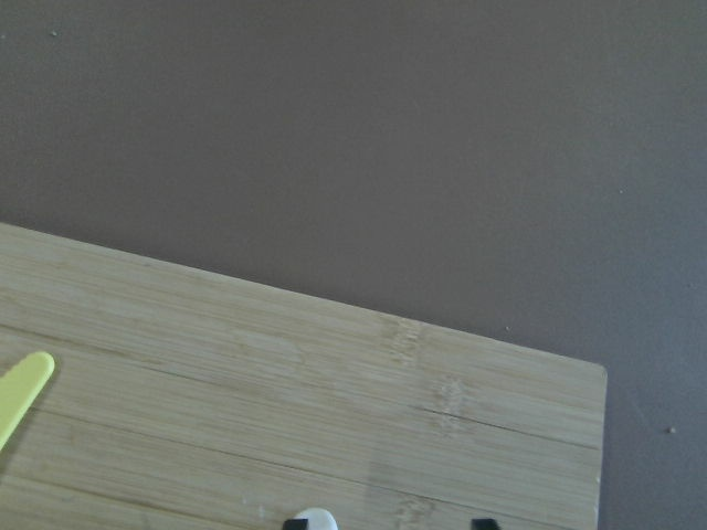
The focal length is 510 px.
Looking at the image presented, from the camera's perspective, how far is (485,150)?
0.25 m

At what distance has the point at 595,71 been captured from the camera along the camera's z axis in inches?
10.65

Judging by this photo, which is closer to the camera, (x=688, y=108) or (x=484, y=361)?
(x=484, y=361)

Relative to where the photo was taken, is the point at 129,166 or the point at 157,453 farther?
the point at 129,166

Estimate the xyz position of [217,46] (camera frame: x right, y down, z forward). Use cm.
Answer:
(-6.6, -10.7, 24.7)

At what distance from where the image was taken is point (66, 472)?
0.17 meters

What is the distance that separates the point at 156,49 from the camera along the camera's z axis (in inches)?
9.58

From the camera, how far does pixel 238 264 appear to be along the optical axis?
0.712 feet

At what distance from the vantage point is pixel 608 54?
27.5cm

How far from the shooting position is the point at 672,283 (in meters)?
0.24

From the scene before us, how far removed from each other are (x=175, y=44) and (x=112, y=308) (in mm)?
133

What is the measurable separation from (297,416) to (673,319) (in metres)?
0.17

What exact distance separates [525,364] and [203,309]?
129mm

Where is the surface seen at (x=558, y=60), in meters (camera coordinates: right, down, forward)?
(0.107, -0.109, 0.270)

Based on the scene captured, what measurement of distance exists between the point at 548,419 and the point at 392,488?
6.7 cm

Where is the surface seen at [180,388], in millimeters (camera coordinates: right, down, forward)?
(-63, 44, 188)

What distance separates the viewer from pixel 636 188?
9.93 inches

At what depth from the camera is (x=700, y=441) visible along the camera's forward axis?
218 mm

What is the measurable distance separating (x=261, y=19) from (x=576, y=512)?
259 millimetres

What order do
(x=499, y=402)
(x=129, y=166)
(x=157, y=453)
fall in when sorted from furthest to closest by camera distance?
(x=129, y=166)
(x=499, y=402)
(x=157, y=453)

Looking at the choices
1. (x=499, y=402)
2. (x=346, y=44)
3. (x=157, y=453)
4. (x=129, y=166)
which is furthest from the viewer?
(x=346, y=44)

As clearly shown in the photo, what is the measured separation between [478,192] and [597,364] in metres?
0.09

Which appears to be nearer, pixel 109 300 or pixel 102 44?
pixel 109 300
